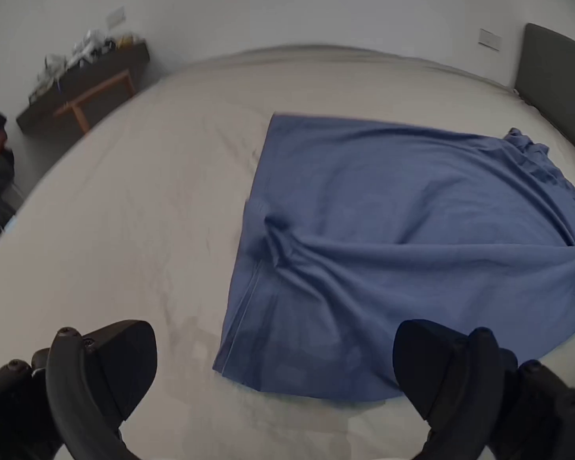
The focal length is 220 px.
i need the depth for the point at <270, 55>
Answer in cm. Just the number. 77.8
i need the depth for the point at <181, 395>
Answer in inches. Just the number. 4.9
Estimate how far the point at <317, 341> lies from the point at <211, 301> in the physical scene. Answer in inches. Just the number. 3.6
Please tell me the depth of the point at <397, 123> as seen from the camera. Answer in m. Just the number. 0.339
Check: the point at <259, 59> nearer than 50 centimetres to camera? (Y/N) N
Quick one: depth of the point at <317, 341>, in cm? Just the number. 15.2
